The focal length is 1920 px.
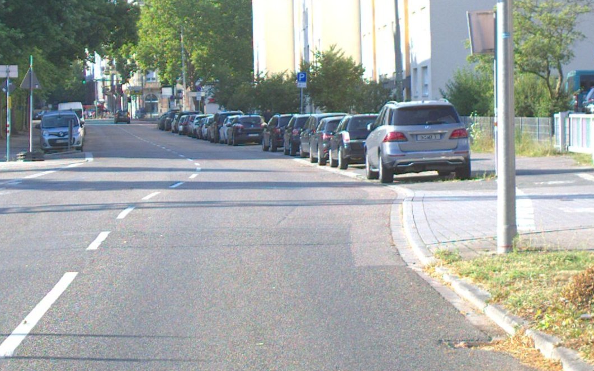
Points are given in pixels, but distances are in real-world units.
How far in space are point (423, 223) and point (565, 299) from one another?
9.45m

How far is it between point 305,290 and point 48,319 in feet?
9.63

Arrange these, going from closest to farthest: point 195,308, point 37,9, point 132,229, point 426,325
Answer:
point 426,325 < point 195,308 < point 132,229 < point 37,9

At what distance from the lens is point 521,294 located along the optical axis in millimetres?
14927

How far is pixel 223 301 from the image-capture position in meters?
15.6

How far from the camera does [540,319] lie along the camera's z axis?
13539 millimetres

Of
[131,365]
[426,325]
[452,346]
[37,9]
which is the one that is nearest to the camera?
[131,365]

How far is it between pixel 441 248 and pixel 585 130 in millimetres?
33106

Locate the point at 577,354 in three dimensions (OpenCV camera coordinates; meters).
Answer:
(1.72, 1.03, 11.87)

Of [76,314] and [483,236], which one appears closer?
[76,314]

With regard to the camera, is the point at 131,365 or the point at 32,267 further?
the point at 32,267

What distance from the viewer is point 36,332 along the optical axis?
13271mm

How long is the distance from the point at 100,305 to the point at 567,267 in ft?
13.7

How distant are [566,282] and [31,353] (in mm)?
5312

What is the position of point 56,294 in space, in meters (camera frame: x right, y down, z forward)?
(-2.05, 0.92, 16.24)

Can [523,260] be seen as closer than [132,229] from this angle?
Yes

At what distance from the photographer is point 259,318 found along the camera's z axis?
14.3 metres

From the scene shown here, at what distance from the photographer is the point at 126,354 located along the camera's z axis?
12319 mm

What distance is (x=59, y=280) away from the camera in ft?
56.9

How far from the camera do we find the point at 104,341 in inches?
505

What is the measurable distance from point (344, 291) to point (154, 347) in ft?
13.1

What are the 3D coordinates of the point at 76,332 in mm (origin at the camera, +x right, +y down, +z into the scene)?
(-1545, 1025, 13399)

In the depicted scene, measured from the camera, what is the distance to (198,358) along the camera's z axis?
12.0 m
